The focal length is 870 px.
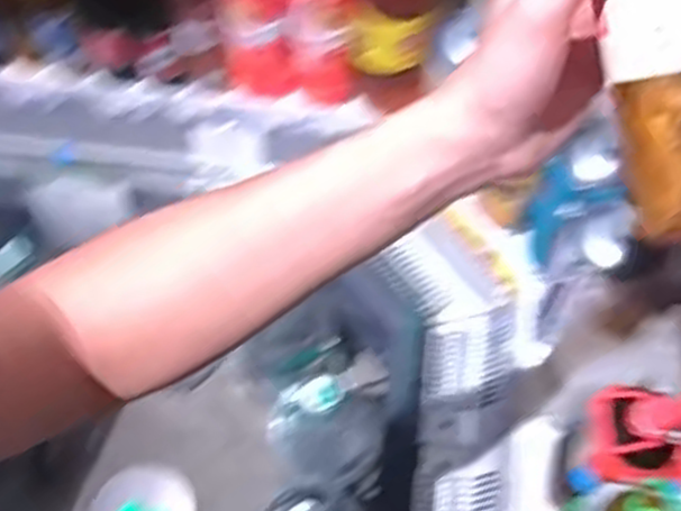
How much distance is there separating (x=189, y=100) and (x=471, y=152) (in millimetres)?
1095

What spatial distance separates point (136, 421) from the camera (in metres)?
1.64

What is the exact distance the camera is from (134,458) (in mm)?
1608

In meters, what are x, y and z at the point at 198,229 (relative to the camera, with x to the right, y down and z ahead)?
(-0.071, -0.012, 0.435)

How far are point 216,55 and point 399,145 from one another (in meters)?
1.01

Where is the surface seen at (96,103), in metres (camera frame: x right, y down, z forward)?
(-0.401, -0.245, 1.455)

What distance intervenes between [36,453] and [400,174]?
128.9 centimetres

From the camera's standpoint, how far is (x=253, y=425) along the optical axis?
1.62 meters

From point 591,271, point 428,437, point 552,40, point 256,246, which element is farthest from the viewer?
point 428,437

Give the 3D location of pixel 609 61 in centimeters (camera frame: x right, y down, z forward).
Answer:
(11.4, -8.1, 38.5)

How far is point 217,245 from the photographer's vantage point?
1.418 feet

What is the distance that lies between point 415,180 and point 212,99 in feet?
3.51

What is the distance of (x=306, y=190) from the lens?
428mm

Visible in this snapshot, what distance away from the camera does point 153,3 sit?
1.32m

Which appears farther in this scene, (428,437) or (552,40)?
(428,437)

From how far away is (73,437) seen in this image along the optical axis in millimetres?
1553

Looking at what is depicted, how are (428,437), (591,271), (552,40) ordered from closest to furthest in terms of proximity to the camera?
(552,40) < (591,271) < (428,437)

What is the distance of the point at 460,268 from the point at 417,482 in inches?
13.00

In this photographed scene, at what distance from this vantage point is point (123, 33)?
4.376 feet

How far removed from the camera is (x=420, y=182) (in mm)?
420

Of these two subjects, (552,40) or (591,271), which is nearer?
(552,40)

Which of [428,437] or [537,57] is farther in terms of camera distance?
[428,437]

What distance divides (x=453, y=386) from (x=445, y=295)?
14.3 cm
